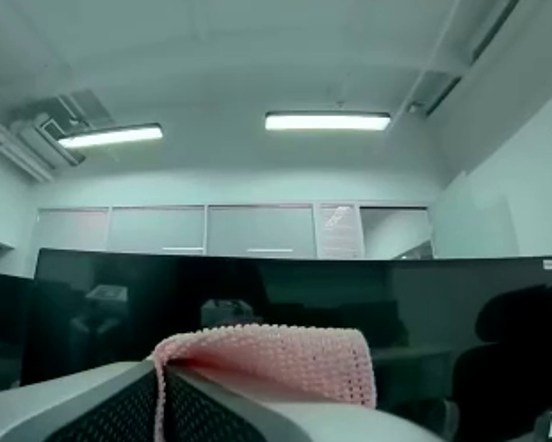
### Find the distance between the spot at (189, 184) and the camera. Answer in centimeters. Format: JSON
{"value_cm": 300.9}

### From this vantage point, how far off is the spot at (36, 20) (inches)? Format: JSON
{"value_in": 57.4}

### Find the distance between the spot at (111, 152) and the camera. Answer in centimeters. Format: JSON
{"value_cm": 288.0}

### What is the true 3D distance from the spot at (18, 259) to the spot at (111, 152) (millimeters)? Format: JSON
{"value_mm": 1951}

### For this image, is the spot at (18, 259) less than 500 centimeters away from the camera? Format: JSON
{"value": true}

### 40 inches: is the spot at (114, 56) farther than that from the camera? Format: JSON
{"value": true}

